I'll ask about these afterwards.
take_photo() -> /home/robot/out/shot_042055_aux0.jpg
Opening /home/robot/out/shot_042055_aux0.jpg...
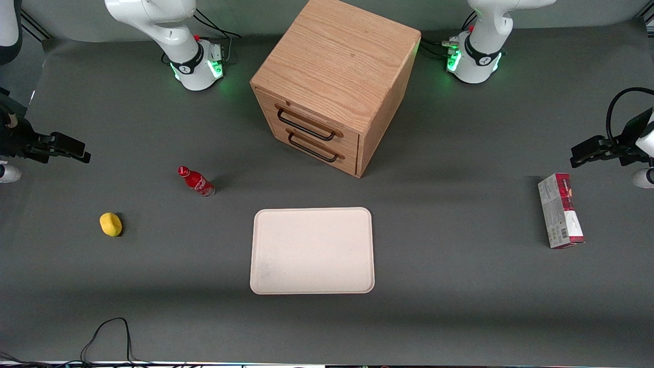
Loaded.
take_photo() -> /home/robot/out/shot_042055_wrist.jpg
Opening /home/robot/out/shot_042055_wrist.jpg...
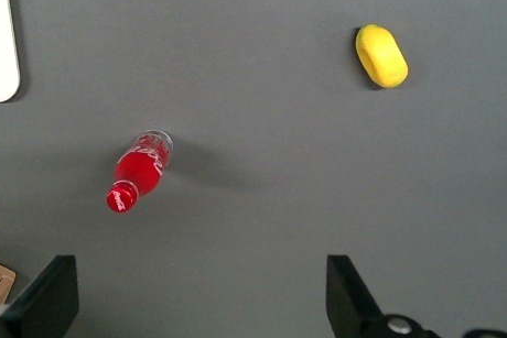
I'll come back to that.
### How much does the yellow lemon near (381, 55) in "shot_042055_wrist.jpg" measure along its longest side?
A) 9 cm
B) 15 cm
A)

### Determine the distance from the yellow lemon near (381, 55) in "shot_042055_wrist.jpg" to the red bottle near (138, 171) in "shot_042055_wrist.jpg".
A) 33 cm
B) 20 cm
A)

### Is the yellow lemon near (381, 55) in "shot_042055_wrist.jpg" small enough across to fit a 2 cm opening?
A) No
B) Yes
A)

